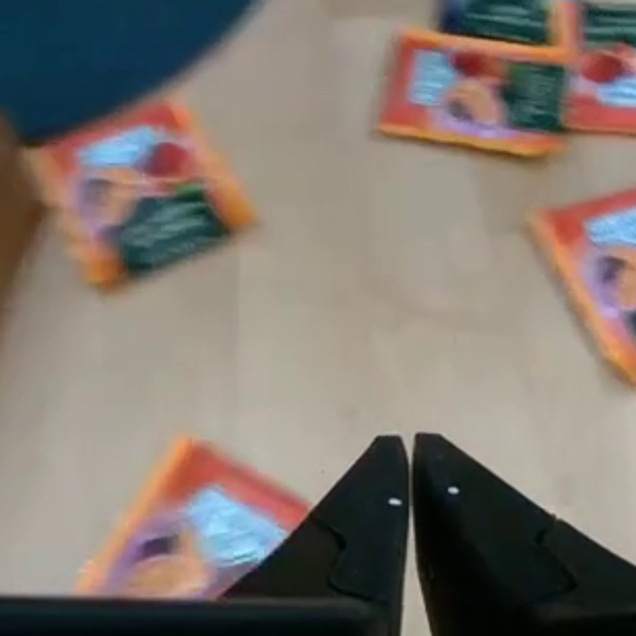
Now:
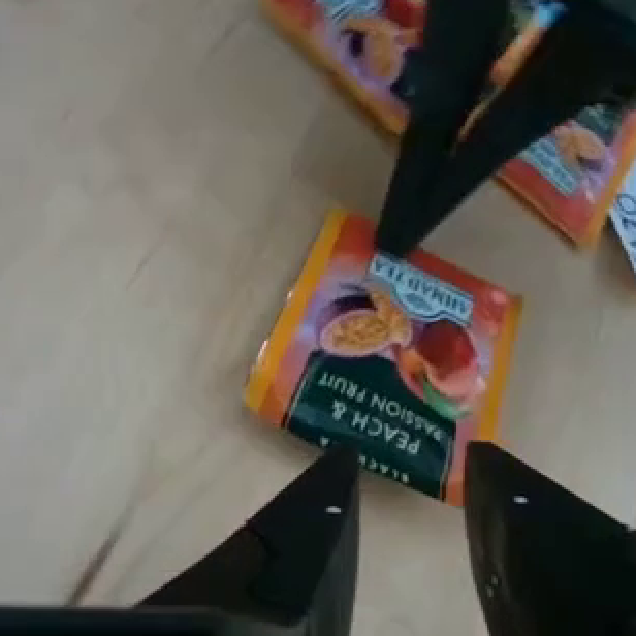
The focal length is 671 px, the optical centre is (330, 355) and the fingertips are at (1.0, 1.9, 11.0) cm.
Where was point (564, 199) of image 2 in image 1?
out of view
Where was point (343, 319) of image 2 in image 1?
[616, 283]
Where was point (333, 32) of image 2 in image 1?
[439, 114]
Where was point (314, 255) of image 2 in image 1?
[553, 255]
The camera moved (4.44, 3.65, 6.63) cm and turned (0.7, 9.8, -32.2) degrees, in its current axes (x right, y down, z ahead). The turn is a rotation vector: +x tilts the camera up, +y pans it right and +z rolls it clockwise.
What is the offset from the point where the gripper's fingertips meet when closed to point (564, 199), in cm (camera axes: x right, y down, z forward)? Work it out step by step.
Same point in image 1: out of view, so can't triangulate
Depth by eye ~ 23.6 cm
Right of the camera = (x - centre x) * depth / focal length = (564 - 330) * 23.6 / 671 = 8.2 cm
Down from the camera = (y - centre y) * depth / focal length = (199 - 355) * 23.6 / 671 = -5.5 cm
Offset = (right, down, depth) - fingertips = (8.2, -5.5, 23.6) - (1.0, 1.9, 11.0) = (7.2, -7.4, 12.6) cm
Would closing now pinch that exact spot? no
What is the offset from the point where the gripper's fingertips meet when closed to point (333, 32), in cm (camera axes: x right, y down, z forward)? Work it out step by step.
Same point in image 1: (439, 114)
Lens distortion: small
Corrected for the turn = (439, 114) rotated by (-0.7, -9.8, 32.2) degrees = (434, 191)
Parallax in y = 191 - 32 = 159 px
Pixels from centre = 191 - 355 = -164 px
Depth = (focal length * move down - pixels from centre * move ahead) / parallax = (671 * 3.65 - (-164) * 6.63) / 159 = (2449.15 - (-1087.32)) / 159 = 3536.47 / 159 = 22.2 cm
Right of the camera = (x - centre x) * depth / focal length = (333 - 330) * 22.2 / 671 = 0.1 cm
Down from the camera = (y - centre y) * depth / focal length = (32 - 355) * 22.2 / 671 = -10.7 cm
Offset = (right, down, depth) - fingertips = (0.1, -10.7, 22.2) - (1.0, 1.9, 11.0) = (-0.9, -12.6, 11.2) cm
Would closing now pinch that exact spot? no
